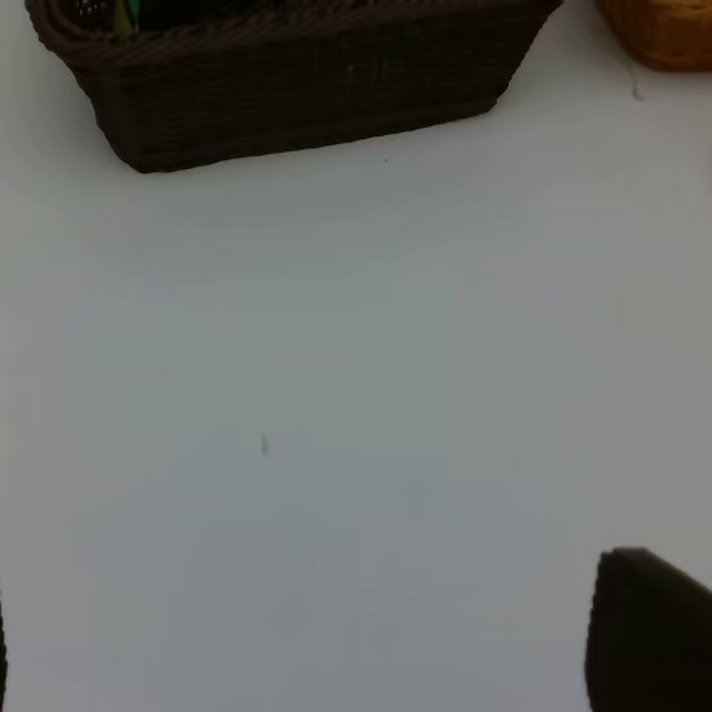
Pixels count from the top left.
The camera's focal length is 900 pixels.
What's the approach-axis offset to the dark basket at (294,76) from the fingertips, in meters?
0.402 meters

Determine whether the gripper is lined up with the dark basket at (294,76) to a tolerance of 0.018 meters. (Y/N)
N

